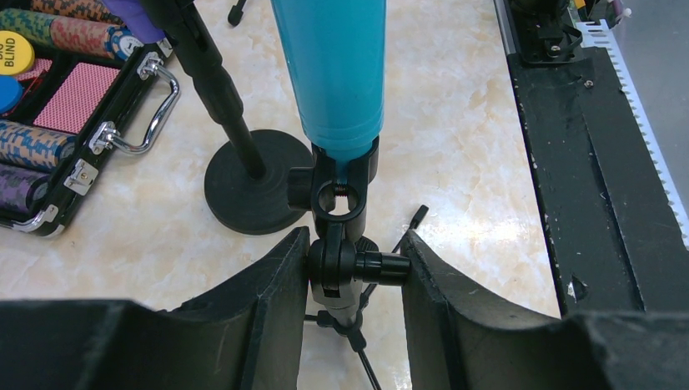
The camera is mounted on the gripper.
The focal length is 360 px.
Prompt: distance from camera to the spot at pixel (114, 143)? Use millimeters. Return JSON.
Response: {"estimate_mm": 354}

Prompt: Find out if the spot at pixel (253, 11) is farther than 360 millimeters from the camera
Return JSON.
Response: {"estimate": true}

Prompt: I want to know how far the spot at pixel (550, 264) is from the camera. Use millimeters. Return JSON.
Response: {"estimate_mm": 315}

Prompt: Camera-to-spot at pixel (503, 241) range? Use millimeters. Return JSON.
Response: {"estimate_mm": 323}

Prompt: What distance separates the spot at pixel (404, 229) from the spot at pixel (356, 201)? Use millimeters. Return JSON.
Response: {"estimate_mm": 202}

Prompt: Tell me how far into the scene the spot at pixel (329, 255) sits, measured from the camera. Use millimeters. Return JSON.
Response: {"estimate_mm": 124}

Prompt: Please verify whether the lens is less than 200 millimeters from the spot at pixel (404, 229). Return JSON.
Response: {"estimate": false}

